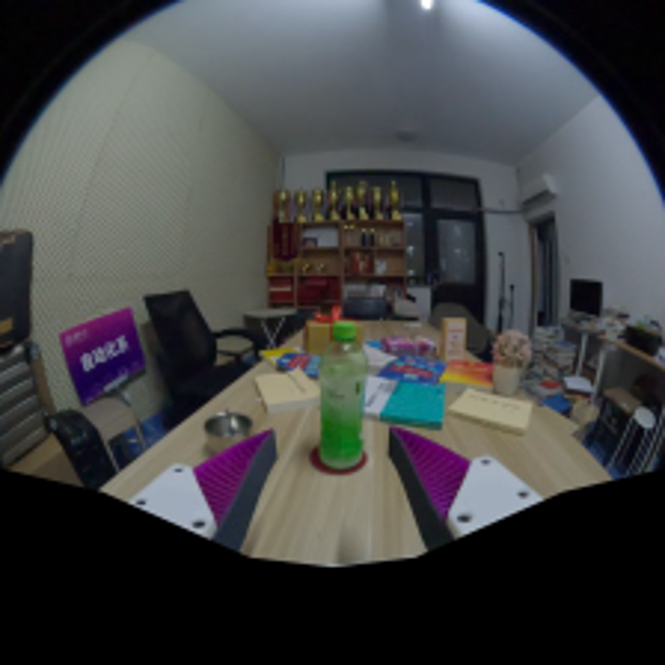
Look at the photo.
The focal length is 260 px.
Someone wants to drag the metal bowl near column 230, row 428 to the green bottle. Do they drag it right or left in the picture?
Right.
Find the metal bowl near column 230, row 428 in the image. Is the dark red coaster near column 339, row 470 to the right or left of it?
Right.
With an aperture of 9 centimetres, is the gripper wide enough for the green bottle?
Yes.
